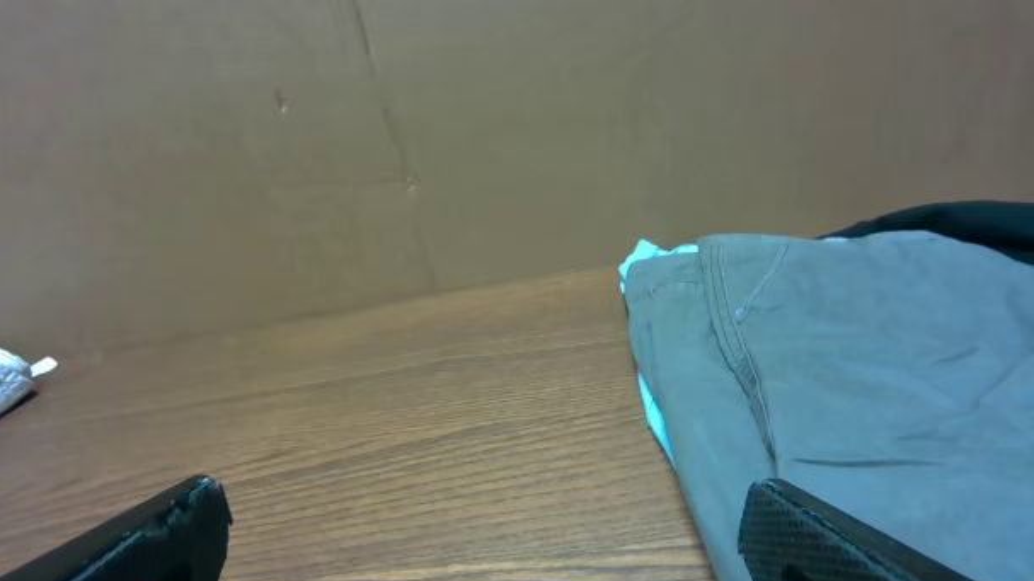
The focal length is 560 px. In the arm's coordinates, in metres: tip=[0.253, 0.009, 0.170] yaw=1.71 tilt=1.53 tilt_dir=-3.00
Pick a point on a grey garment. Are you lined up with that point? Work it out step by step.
Grey garment: pixel (835, 355)
Going straight down, the gripper lands: below the picture
Gap right in the picture ≈ 0.181 m
Gap up in the picture ≈ 0.204 m
Picture right, in the arm's axes = (cos(yaw), sin(yaw)) = (cos(1.71), sin(1.71)) = (-0.139, 0.990)
Picture up, in the arm's axes = (-sin(yaw), cos(yaw)) = (-0.990, -0.139)
Move = gap right × picture right + gap up × picture up = 0.181 × (-0.139, 0.990) + 0.204 × (-0.990, -0.139) = (-0.227, 0.151) m
New position = tip + move = (0.253, 0.009) + (-0.227, 0.151) = (0.026, 0.160) m
Distance to move = √((-0.227)² + 0.151²) = 0.273 m
Lined up (within 0.02 m)? 0.273 ≥ 0.02, so no
